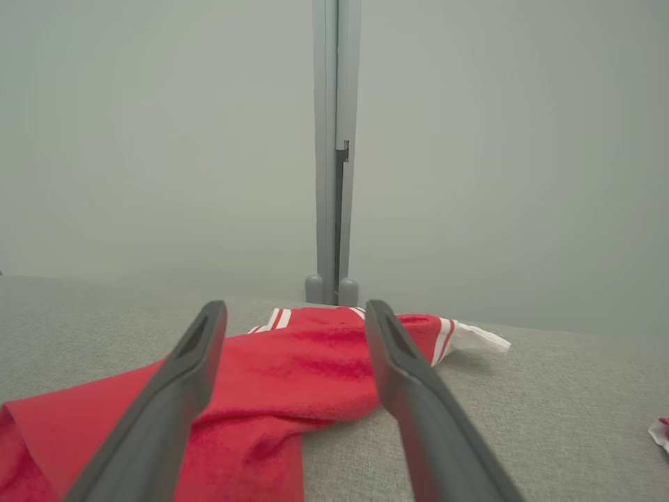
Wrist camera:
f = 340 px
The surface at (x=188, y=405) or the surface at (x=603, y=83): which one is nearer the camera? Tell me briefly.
the surface at (x=188, y=405)
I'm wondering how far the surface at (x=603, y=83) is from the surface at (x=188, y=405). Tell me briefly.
About 66.2 centimeters, straight-line.
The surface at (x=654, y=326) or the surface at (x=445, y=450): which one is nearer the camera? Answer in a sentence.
The surface at (x=445, y=450) is closer.
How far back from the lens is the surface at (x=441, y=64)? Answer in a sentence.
The depth is 54.7 centimeters.
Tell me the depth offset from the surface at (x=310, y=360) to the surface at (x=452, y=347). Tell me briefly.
Around 9.2 centimeters deeper.
